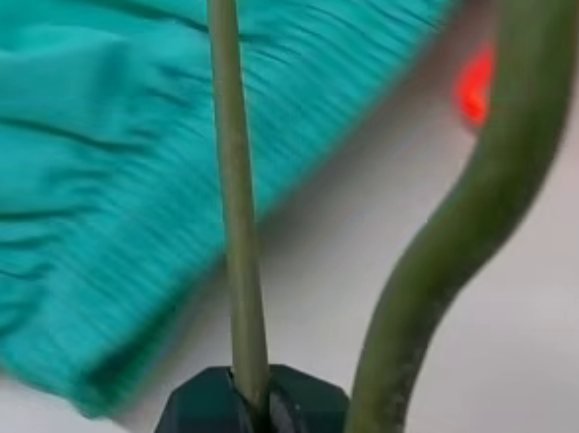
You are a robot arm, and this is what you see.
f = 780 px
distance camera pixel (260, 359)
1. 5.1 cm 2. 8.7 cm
2.

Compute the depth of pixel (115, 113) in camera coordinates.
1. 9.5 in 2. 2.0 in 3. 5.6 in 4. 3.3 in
3.

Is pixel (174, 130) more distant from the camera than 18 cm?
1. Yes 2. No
2.

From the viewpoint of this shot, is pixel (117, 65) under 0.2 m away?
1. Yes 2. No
1.

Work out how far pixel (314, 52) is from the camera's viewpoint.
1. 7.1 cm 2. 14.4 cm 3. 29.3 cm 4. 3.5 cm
2.

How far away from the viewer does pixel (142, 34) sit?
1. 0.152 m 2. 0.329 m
1.

